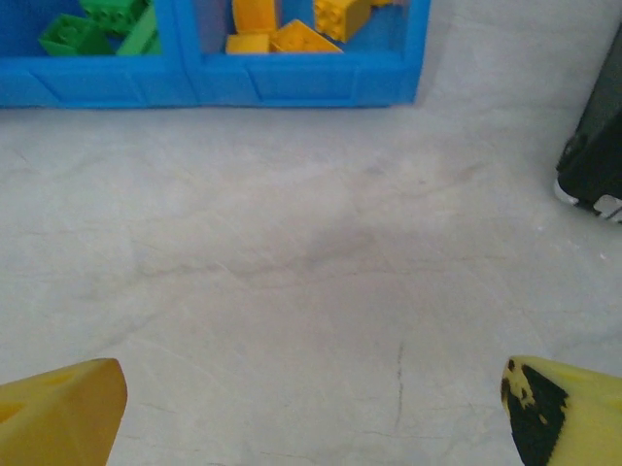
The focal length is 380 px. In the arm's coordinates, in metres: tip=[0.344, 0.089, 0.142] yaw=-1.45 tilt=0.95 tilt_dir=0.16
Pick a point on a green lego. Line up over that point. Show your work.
Green lego: pixel (70, 36)
Spot straight below the gripper: (326, 410)
Error right in the picture: about -0.189 m
Error up in the picture: about 0.262 m
Picture right, in the arm's axes = (cos(yaw), sin(yaw)) = (cos(-1.45), sin(-1.45)) = (0.121, -0.993)
Picture up, in the arm's axes = (-sin(yaw), cos(yaw)) = (0.993, 0.121)
Move = error right * picture right + error up * picture up = -0.189 * (0.121, -0.993) + 0.262 * (0.993, 0.121) = (0.237, 0.219) m
Target = tip + move = (0.344, 0.089) + (0.237, 0.219) = (0.581, 0.308) m
Length of the move = sqrt(0.237^2 + 0.219^2) = 0.323 m
Lined up to begin with (within 0.02 m)? 0.323 >= 0.02, so no
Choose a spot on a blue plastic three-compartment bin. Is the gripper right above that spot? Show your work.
Blue plastic three-compartment bin: pixel (376, 73)
Spot straight below the gripper: (326, 410)
Error right in the picture: about 0.039 m
Error up in the picture: about 0.190 m
Picture right, in the arm's axes = (cos(yaw), sin(yaw)) = (cos(-1.45), sin(-1.45)) = (0.121, -0.993)
Picture up, in the arm's axes = (-sin(yaw), cos(yaw)) = (0.993, 0.121)
Move = error right * picture right + error up * picture up = 0.039 * (0.121, -0.993) + 0.190 * (0.993, 0.121) = (0.193, -0.016) m
Target = tip + move = (0.344, 0.089) + (0.193, -0.016) = (0.537, 0.073) m
Length of the move = sqrt(0.193^2 + (-0.016)^2) = 0.194 m
Lined up (within 0.02 m)? 0.194 >= 0.02, so no
